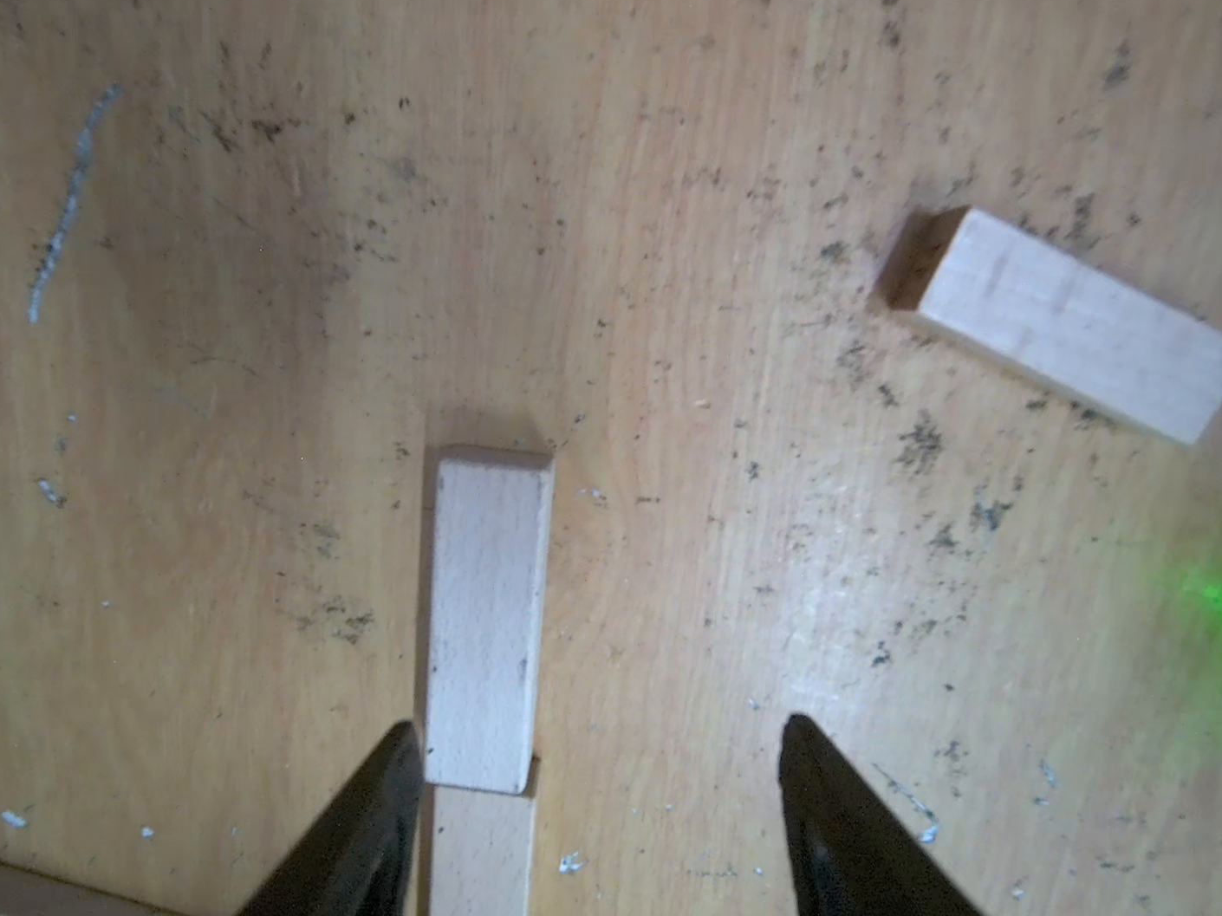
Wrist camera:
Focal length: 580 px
Measure the width of the pale wooden plank @ (494, 490) from the image. Use cm. Return JSON.
Answer:
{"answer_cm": 3.0}
Can you tell how far the pale wooden plank @ (494, 490) is from the camera? Use cm. Return JSON.
Answer:
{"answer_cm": 14.8}
How long is the pale wooden plank @ (494, 490) in actual size? Use cm. Return JSON.
Answer:
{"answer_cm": 9.2}
